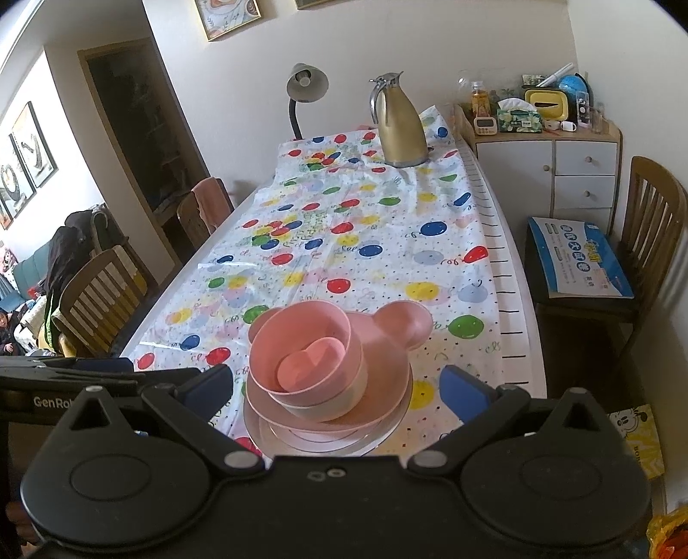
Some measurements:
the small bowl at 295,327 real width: 11 centimetres
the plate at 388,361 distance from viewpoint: 35 centimetres
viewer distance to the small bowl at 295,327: 35 centimetres
